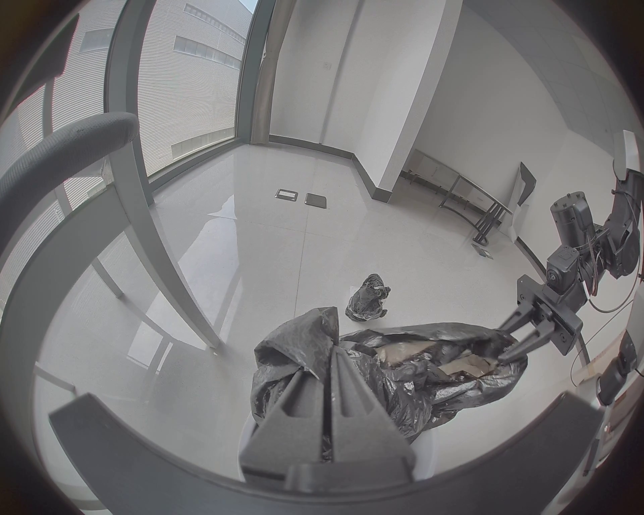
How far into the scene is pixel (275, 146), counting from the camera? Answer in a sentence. From the look of it, pixel (275, 146) is 1.8 m from the camera.
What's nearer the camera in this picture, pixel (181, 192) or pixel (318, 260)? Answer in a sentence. In the depth comparison of pixel (181, 192) and pixel (318, 260), the closer one is pixel (318, 260).
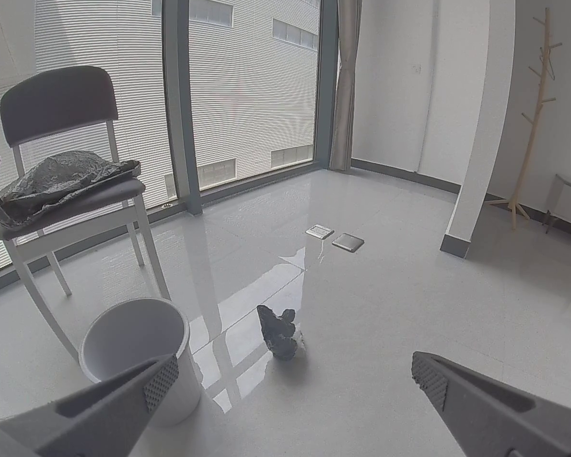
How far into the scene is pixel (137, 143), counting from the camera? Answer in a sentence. From the look of it, pixel (137, 143) is 1.2 m from the camera.
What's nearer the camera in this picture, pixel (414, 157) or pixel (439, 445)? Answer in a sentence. In the depth comparison of pixel (414, 157) and pixel (439, 445), the closer one is pixel (439, 445).
